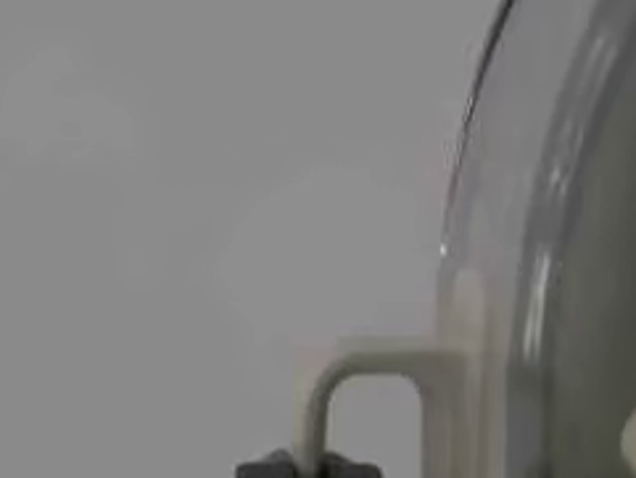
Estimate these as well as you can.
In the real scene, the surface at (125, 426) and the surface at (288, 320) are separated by 12.5 cm, point to point.
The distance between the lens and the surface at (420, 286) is 57.3 cm.
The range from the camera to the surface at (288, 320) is 55.9 cm.
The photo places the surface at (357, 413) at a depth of 56.3 cm.
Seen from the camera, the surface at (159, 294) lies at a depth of 54.9 cm.
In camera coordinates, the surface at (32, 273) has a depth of 54.7 cm.
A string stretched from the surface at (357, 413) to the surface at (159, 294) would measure 14.9 cm.
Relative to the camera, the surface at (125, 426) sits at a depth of 54.7 cm.
